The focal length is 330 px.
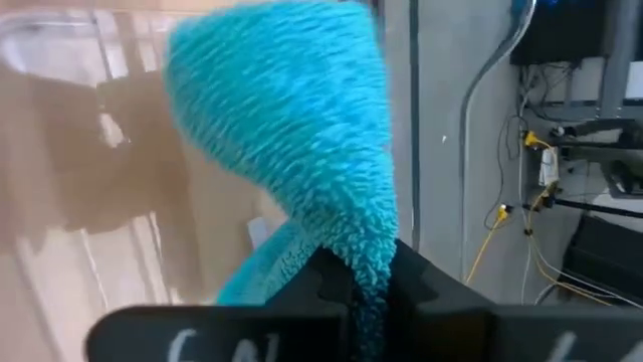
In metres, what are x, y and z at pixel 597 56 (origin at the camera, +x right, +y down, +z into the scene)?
(1.990, -0.897, 2.318)

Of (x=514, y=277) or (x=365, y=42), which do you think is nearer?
(x=365, y=42)

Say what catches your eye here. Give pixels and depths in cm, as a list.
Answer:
- teal towel [291,131]: 8.2 cm

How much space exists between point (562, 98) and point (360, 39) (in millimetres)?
3453

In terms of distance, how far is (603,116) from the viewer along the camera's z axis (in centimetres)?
263.5

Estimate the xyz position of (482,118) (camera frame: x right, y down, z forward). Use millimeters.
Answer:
(1087, -426, 2165)

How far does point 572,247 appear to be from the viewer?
3.185 meters

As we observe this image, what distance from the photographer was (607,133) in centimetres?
306.5

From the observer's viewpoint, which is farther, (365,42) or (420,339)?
(365,42)

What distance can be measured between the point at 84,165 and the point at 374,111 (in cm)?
11.2

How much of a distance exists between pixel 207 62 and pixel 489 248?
8.887ft

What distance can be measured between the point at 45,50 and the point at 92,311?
10.1cm

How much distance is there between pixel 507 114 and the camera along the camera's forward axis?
2420 mm

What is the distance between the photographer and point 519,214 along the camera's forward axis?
8.994 feet

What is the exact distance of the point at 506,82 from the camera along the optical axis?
7.654ft

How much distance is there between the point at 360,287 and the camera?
7.5 cm

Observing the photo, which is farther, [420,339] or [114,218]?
[114,218]

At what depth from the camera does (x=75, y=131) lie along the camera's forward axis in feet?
0.397
